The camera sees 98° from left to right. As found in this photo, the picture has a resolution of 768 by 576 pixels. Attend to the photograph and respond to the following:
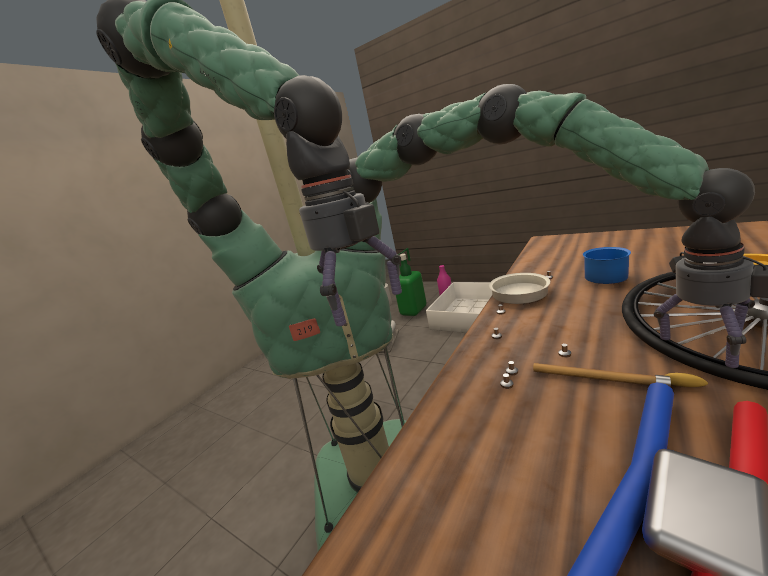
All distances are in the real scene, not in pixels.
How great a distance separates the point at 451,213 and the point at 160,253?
2283mm

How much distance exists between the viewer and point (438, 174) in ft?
9.746

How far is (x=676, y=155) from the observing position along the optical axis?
466 mm

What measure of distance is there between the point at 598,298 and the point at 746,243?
51.8 centimetres

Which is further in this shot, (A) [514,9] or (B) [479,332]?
(A) [514,9]

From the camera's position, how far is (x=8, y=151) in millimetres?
1562

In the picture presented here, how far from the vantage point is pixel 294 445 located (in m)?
1.670

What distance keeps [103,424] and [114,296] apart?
28.29 inches

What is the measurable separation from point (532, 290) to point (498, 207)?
2.076 metres

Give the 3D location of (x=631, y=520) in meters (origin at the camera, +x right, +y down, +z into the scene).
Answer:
(0.249, 0.234, 0.335)

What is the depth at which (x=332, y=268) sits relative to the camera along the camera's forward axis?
1.295 ft

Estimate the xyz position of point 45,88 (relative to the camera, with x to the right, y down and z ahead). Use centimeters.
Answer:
(-168.5, -99.3, 166.1)

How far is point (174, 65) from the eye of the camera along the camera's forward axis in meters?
0.425

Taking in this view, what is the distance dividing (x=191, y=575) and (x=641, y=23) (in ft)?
11.432

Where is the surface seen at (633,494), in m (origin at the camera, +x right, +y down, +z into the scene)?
(0.265, 0.219, 0.354)

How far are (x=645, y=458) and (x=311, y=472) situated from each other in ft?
4.646

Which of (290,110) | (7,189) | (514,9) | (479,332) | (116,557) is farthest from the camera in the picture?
(514,9)

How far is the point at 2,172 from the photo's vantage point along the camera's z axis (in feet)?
5.077

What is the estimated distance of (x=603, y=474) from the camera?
1.349 feet

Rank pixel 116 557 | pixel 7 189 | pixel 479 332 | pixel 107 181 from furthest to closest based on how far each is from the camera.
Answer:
pixel 107 181 > pixel 7 189 > pixel 116 557 > pixel 479 332

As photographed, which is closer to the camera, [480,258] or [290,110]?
[290,110]

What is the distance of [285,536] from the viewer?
1240mm
